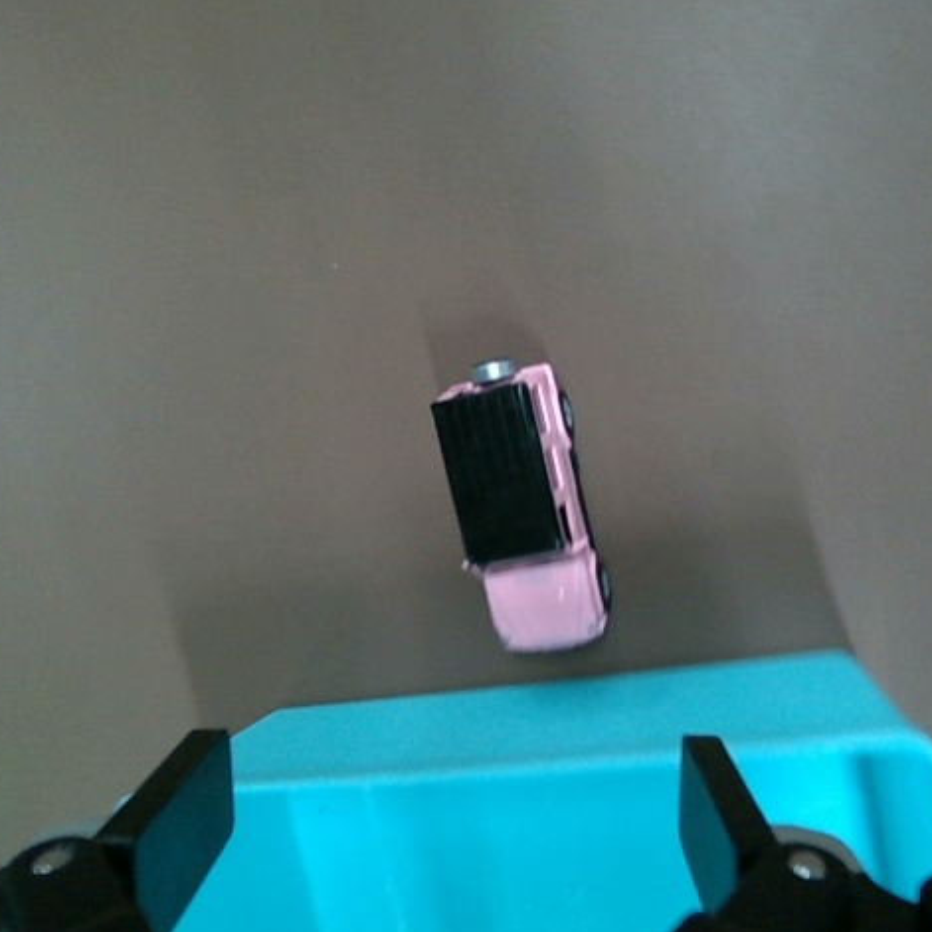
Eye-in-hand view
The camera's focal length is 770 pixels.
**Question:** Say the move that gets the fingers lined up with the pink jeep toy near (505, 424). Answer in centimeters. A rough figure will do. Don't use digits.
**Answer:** One centimetre right / six centimetres up

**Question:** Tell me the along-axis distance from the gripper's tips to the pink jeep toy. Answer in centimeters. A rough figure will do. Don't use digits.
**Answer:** Sixteen centimetres

